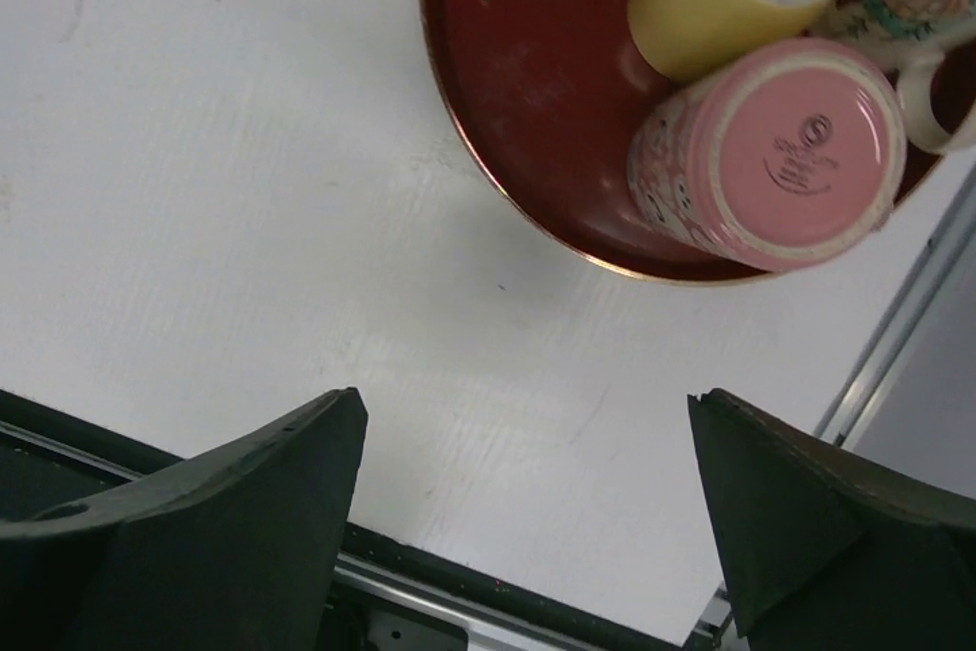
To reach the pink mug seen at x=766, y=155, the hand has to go right.
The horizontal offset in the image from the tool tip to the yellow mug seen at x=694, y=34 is 3 inches right.
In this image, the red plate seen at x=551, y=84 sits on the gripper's right.
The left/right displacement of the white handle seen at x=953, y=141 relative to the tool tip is 8 inches right.
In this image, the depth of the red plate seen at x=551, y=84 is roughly 13 inches.
